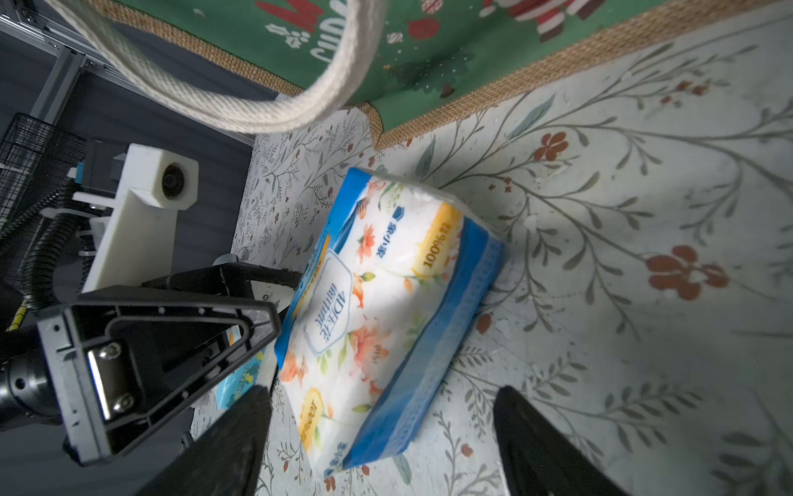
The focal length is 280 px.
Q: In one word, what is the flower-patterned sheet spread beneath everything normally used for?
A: Covering
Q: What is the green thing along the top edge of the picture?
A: A bag with a rope handle
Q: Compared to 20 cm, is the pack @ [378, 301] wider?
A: No
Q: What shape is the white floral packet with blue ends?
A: It is roughly rectangular, like a soft block.
